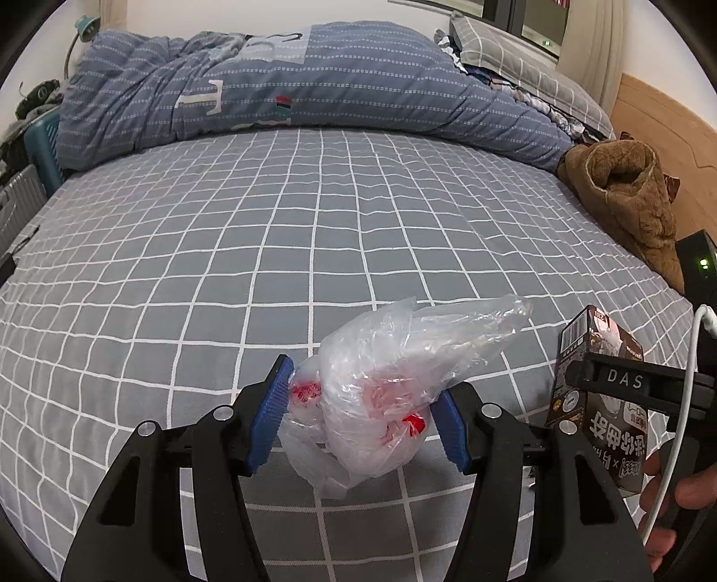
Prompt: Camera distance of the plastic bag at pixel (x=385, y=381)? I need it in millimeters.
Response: 78 millimeters

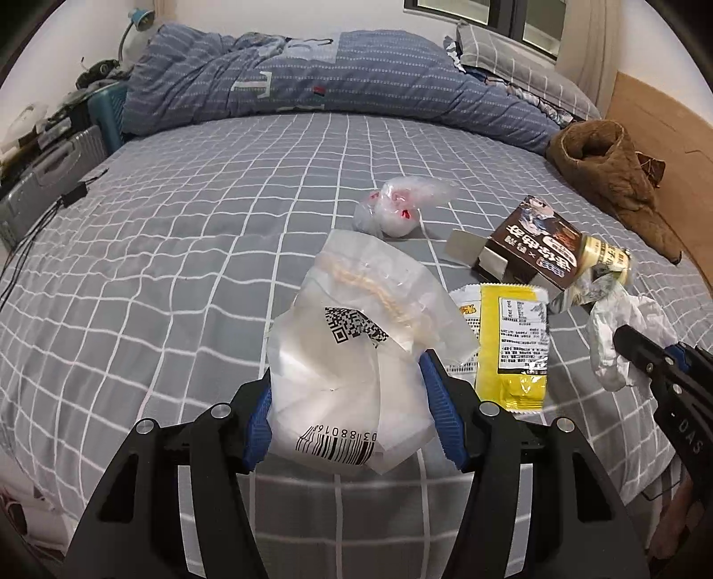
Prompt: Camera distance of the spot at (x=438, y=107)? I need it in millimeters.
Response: 637 millimeters

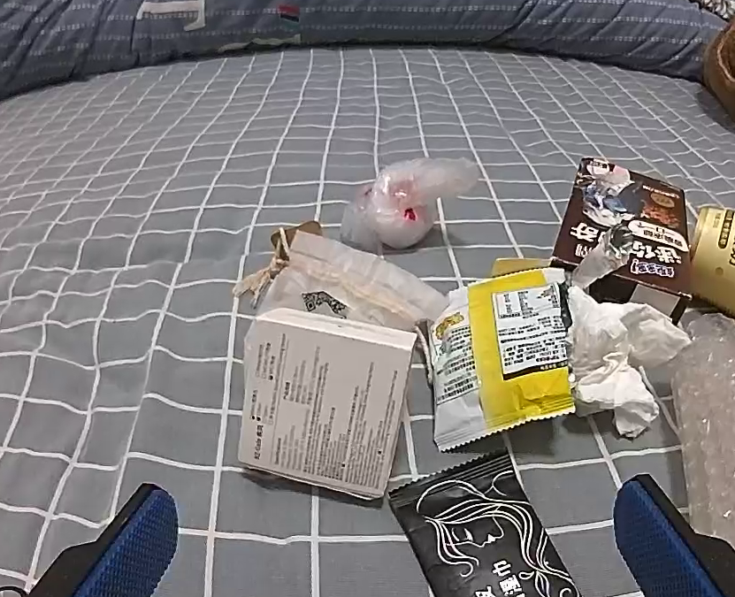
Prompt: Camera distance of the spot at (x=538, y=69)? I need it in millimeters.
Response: 804 millimeters

